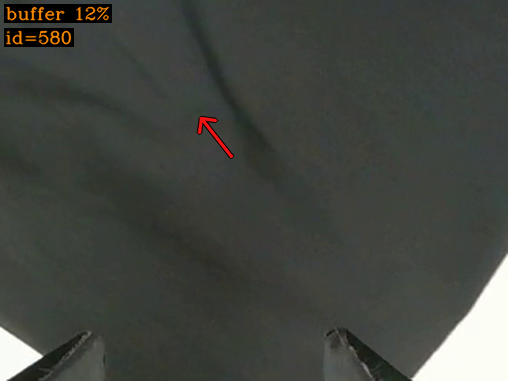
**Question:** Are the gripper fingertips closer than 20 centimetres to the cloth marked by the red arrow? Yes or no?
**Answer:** yes

